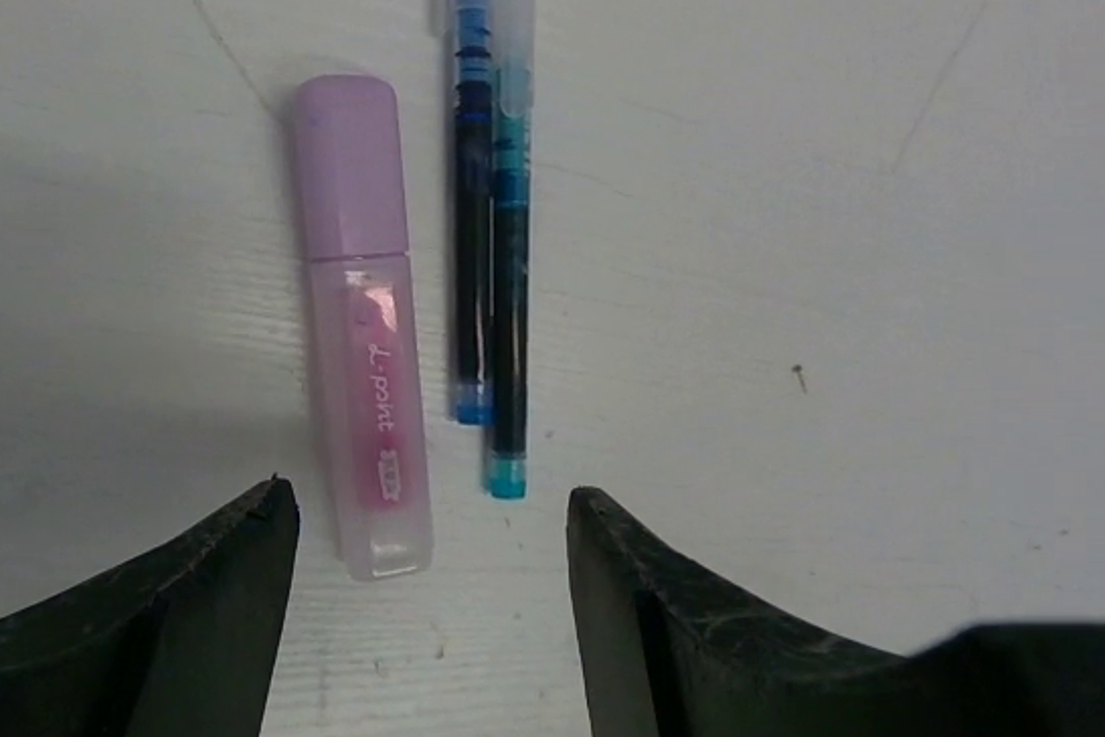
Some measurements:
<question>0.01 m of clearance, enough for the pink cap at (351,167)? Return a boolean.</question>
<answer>False</answer>
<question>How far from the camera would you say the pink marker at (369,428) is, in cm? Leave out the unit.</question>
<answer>18.9</answer>
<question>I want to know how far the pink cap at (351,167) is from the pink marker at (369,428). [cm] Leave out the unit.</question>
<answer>6.1</answer>
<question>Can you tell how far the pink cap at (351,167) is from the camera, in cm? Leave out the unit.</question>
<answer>18.5</answer>
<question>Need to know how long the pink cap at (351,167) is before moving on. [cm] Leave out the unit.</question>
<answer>4.2</answer>
